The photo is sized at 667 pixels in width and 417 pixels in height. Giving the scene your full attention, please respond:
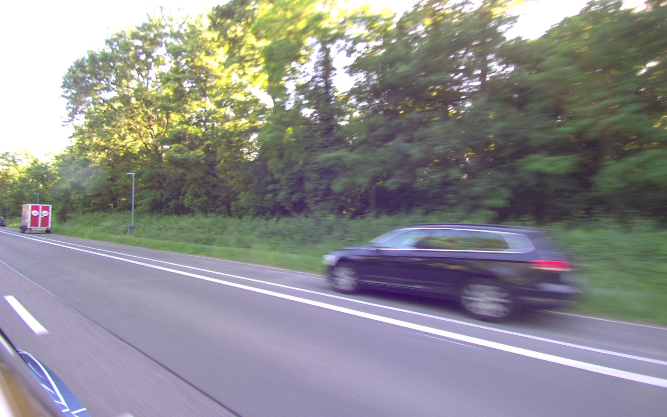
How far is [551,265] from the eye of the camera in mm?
4846

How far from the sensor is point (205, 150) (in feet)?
115

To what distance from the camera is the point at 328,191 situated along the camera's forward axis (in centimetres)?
1917

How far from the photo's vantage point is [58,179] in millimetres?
72226

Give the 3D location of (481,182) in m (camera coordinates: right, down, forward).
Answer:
(5.89, -1.02, 14.01)

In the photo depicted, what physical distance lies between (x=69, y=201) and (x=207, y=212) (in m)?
30.7

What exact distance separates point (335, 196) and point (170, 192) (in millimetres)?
24253

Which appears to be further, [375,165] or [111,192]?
[111,192]

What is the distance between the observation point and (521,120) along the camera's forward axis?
13.4 m

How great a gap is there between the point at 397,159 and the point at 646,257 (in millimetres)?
9690

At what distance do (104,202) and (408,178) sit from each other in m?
48.3

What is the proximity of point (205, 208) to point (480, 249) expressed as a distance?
101 feet

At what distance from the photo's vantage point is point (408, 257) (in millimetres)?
6165

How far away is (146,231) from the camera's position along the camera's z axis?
28397 mm

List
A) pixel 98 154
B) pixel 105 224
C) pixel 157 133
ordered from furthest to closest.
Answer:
pixel 157 133, pixel 98 154, pixel 105 224

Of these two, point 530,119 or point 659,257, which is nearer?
point 659,257

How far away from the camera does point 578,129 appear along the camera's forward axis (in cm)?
1211

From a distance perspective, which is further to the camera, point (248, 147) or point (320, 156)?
point (248, 147)

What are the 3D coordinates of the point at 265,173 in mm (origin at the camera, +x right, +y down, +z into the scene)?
(-5049, -2539, 25684)

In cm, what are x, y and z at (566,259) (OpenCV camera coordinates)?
(327, 69, 497)

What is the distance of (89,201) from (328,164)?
44.1 m

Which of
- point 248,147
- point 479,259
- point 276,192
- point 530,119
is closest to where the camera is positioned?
point 479,259

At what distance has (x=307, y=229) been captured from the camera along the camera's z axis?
57.7ft
